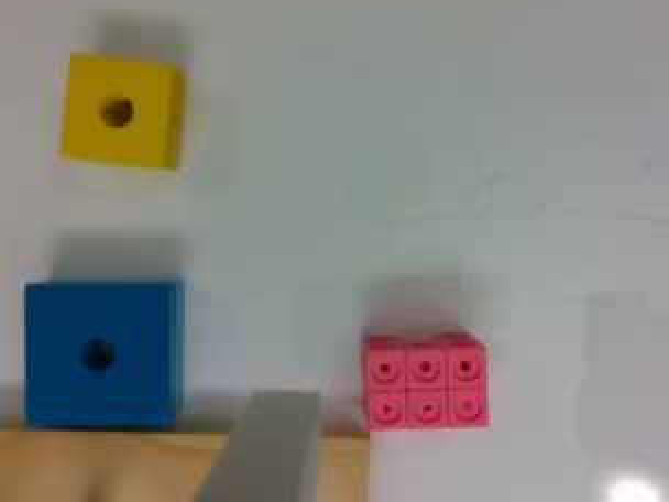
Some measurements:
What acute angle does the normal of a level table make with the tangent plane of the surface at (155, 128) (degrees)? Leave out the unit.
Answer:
88
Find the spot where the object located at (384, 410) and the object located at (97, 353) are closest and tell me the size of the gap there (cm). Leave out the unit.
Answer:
9.3
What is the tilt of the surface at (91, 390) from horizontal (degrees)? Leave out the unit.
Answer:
3
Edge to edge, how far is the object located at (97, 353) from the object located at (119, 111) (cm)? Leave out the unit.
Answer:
5.7
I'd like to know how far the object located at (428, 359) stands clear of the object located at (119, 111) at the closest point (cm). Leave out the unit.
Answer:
14.7
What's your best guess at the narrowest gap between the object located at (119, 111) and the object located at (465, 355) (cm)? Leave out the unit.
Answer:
15.8
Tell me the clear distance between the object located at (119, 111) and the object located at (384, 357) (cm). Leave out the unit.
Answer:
12.9
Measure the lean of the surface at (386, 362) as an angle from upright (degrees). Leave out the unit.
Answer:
84
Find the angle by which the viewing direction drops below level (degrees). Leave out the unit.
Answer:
87
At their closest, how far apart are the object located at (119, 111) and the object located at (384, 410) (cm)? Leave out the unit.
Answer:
14.7
